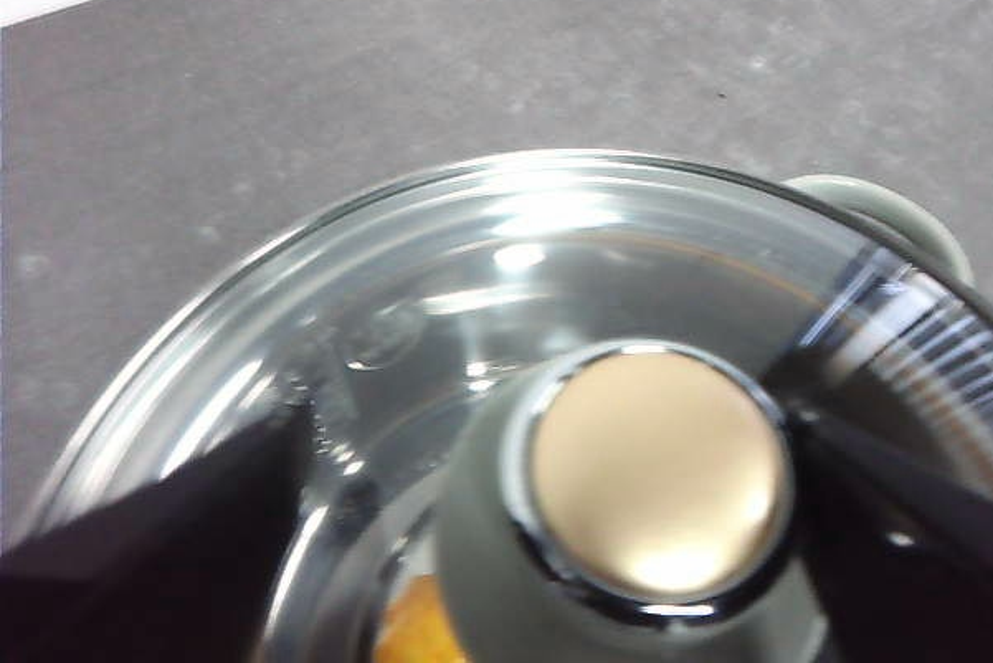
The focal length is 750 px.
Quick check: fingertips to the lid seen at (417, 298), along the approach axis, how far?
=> 8 cm
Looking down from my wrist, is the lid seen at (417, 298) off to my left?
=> yes
